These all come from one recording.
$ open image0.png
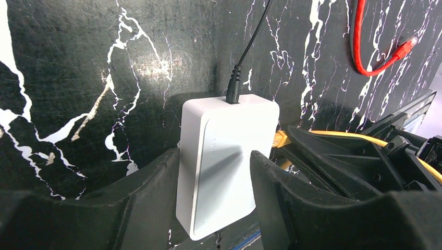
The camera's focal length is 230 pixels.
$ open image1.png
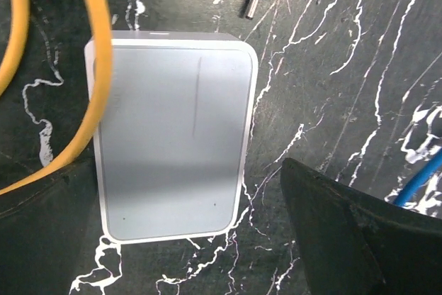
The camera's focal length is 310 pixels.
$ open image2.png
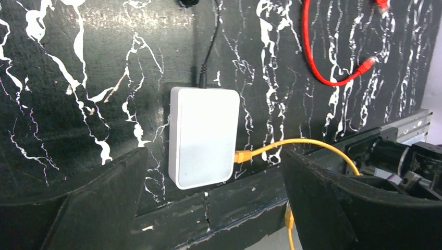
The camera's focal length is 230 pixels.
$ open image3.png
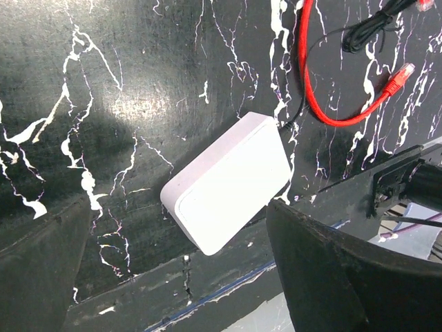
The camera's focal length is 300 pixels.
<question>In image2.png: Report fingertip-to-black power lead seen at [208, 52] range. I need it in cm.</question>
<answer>Something like 12.8 cm.</answer>
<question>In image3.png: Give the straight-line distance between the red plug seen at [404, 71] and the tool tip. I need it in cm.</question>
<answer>That's about 33.6 cm.</answer>
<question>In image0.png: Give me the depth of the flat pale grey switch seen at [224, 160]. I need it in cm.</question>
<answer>14.8 cm from the camera.</answer>
